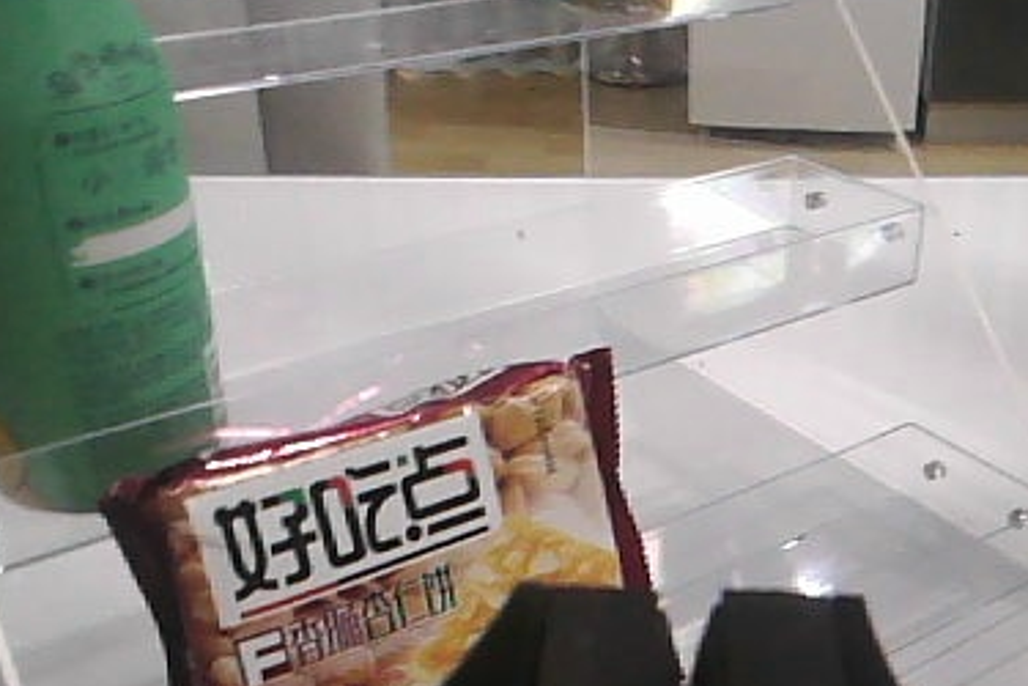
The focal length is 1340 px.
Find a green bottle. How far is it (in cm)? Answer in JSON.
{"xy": [26, 83], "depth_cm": 31.2}
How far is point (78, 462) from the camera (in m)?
0.346
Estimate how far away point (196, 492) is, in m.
0.328
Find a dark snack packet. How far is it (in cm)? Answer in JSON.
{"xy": [319, 572], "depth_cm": 34.4}
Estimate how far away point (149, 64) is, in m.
0.335
